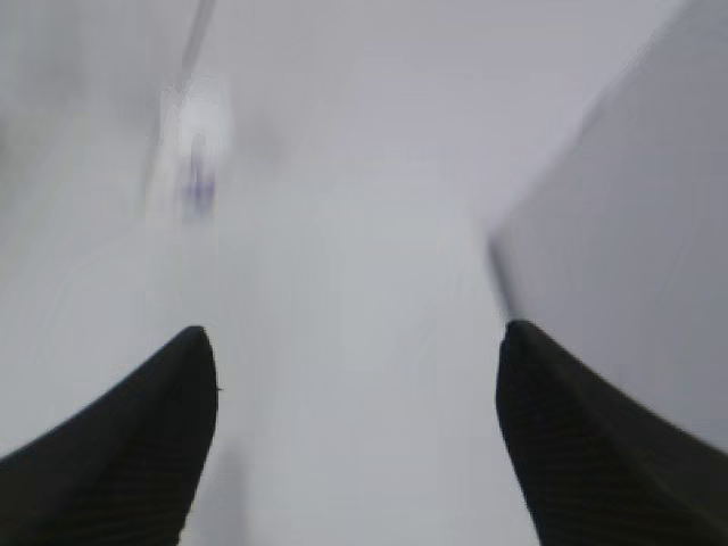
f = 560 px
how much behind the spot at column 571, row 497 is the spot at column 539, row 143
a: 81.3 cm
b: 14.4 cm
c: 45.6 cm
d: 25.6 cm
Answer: c
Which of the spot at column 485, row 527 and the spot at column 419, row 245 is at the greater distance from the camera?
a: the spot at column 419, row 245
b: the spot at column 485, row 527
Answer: a
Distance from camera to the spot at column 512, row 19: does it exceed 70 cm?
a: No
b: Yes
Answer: a
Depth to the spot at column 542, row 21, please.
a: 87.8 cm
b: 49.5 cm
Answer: b
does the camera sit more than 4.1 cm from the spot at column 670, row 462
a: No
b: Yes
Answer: b
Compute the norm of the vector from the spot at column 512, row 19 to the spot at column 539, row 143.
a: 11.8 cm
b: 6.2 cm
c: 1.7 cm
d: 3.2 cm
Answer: a
